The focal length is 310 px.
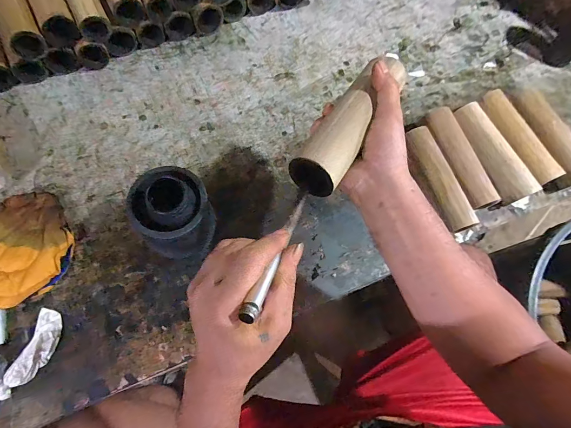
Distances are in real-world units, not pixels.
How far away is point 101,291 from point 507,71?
2.749ft

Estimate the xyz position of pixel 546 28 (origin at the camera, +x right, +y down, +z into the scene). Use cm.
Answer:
(52.3, -37.2, 73.5)

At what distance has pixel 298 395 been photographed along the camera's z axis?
906mm

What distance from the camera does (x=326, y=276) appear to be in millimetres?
484

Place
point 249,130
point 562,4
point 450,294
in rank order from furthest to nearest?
point 562,4, point 249,130, point 450,294

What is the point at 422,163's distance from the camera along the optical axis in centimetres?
53.5

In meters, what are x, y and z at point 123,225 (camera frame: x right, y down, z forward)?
(-0.257, 0.018, 0.470)

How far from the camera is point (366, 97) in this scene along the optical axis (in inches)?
13.65

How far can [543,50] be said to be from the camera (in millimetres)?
733

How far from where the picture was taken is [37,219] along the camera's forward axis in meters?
0.44

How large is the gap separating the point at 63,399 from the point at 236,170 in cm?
41.0

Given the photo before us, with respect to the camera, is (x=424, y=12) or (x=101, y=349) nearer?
(x=101, y=349)

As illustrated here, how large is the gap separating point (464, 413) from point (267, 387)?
61.7 centimetres

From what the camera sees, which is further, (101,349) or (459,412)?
(459,412)

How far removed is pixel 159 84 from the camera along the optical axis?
582 millimetres

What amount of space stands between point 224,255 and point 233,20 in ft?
1.90

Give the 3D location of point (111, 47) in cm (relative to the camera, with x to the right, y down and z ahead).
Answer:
(-32.2, -30.4, 56.9)

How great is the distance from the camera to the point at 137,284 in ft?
1.44

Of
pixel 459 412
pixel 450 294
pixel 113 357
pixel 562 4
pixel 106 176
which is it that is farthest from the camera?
pixel 562 4

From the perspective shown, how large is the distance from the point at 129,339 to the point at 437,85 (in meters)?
0.70

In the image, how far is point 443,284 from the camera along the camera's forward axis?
32.6cm

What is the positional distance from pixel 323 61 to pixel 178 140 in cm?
32.4

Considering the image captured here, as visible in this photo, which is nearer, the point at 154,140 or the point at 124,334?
the point at 124,334
